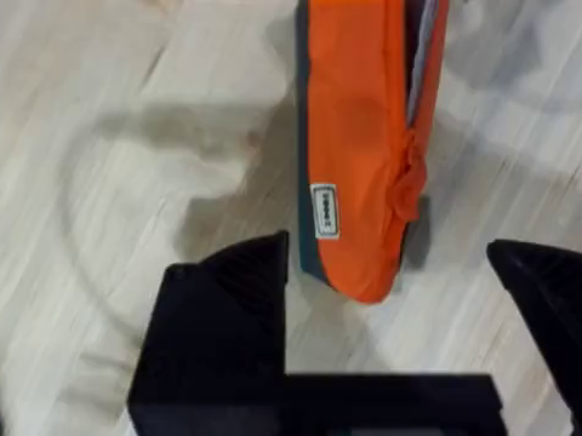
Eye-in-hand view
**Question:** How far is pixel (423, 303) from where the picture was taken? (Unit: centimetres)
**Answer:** Approximately 36.1cm.

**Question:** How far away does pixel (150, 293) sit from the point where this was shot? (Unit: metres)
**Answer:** Approximately 0.326m.

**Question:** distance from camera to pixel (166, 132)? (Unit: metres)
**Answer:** Approximately 0.320m.

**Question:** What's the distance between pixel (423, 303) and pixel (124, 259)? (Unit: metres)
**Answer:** Approximately 0.237m.

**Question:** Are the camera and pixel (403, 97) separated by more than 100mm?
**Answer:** Yes.

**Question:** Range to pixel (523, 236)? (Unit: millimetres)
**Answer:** Approximately 371mm.

